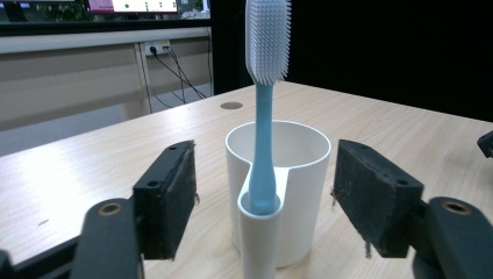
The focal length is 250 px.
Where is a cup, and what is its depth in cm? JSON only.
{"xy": [272, 236], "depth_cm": 12.1}
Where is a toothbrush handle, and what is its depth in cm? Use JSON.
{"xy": [262, 178], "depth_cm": 10.7}
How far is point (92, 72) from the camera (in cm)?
119.7
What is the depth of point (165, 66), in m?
1.409
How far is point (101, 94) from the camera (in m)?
1.258
